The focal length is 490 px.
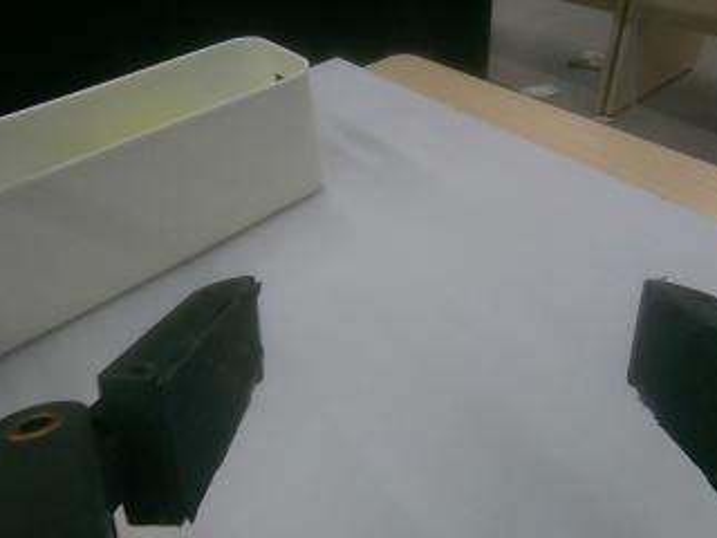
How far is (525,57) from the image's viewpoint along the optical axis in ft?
6.79

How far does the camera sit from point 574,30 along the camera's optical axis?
7.184ft

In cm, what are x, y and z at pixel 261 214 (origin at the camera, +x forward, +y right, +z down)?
(35.8, -6.9, -3.9)

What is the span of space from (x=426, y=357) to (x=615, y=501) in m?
0.11

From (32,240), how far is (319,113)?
28.2 centimetres

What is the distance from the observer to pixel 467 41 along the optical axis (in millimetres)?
1355

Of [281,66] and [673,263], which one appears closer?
[673,263]

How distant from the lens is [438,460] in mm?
225

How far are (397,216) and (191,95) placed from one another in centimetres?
17.8

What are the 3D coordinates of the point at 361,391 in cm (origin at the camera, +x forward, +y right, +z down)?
(25.7, 0.2, 6.4)

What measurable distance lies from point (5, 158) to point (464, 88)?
0.42 metres

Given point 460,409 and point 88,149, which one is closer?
point 460,409

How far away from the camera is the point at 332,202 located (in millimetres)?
374

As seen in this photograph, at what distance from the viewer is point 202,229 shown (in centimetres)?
33.6

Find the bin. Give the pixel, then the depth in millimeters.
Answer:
[117,214], 296 millimeters

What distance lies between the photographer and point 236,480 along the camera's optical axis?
23.2cm

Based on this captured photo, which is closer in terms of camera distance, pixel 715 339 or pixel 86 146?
pixel 715 339

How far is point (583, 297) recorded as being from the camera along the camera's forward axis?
0.28 metres
